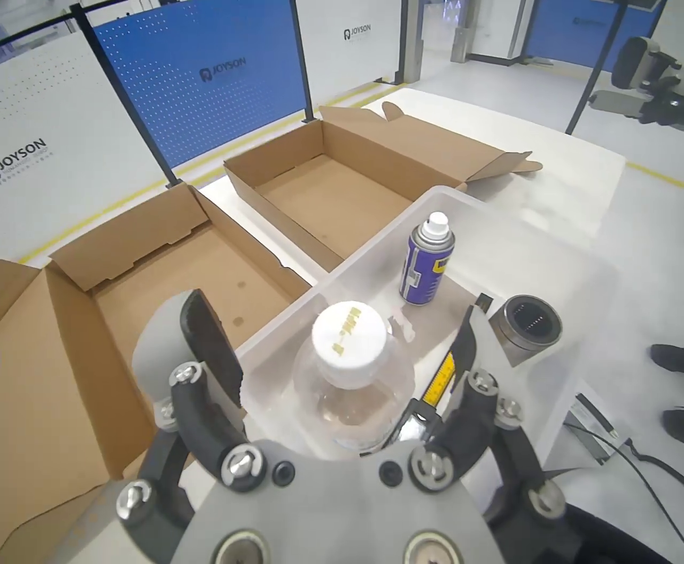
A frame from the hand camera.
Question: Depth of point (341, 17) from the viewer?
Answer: Looks like 210.7 centimetres.

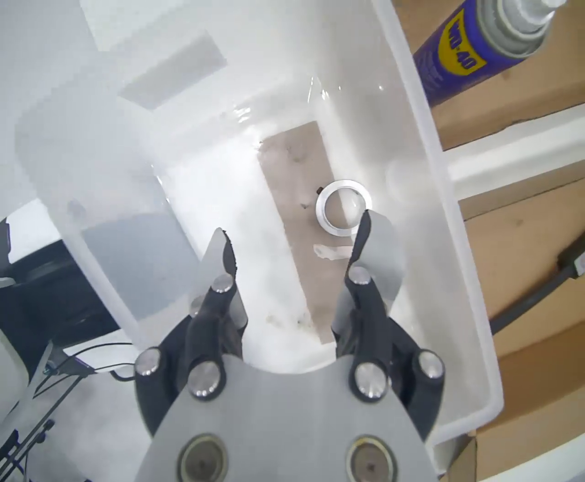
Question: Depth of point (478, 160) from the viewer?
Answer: Looks like 19.4 centimetres.

